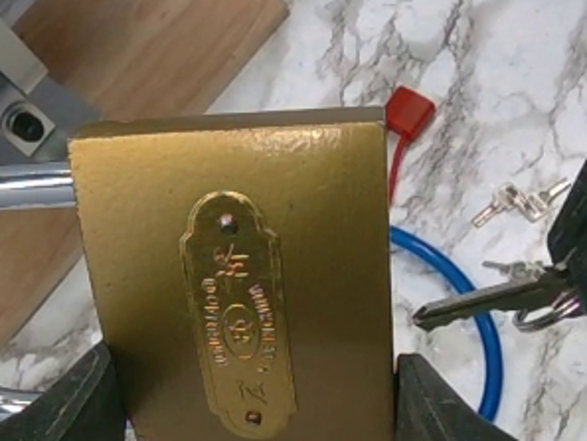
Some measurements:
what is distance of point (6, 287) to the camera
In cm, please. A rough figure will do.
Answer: 63 cm
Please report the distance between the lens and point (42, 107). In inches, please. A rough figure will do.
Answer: 27 in
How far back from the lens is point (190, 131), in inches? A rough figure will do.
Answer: 5 in
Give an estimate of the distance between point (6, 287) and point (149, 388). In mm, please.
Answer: 534 mm
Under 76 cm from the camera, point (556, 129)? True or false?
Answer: true
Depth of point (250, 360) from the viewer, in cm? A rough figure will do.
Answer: 13 cm
